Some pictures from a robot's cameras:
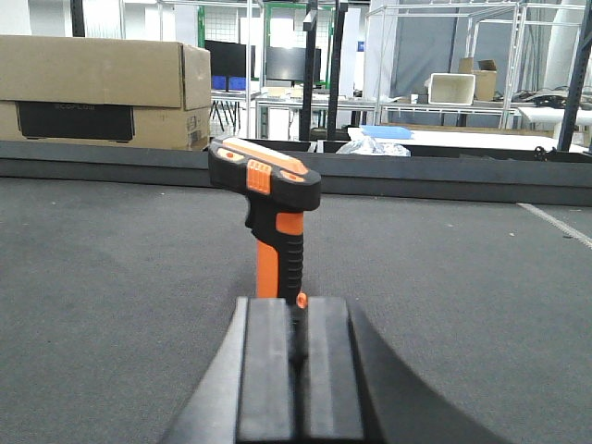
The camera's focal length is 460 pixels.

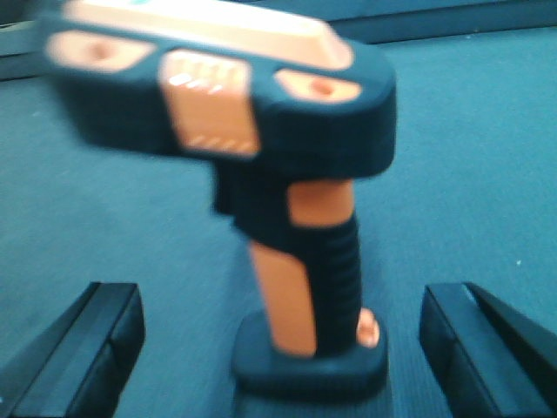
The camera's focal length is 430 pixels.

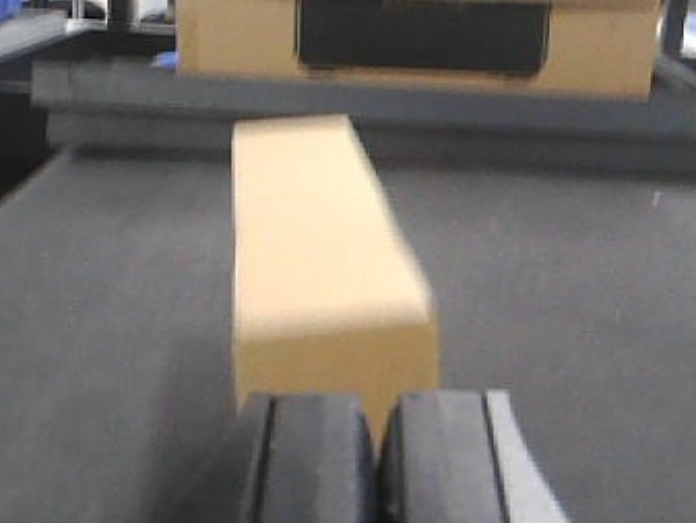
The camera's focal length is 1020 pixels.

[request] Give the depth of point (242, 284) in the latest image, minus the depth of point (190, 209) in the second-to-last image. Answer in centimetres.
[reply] -5.2
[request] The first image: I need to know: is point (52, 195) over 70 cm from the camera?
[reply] Yes.
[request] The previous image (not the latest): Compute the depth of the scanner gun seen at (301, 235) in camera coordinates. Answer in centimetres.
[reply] 16.4
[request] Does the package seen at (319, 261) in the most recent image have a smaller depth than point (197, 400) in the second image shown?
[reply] No.
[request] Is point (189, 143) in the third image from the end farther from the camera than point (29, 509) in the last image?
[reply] Yes.
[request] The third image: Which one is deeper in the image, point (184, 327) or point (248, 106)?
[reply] point (248, 106)
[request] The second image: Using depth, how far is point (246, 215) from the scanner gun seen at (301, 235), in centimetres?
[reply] 2.2
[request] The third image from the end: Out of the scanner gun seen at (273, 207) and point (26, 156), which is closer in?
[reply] scanner gun seen at (273, 207)
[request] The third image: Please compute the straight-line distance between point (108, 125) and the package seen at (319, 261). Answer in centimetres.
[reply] 70.6
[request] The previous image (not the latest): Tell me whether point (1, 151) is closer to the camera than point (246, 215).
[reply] No.
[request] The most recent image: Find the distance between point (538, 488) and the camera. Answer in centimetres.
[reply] 10.1
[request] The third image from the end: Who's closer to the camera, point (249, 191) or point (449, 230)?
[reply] point (249, 191)
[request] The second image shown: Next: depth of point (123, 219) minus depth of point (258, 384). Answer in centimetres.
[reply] 15.2
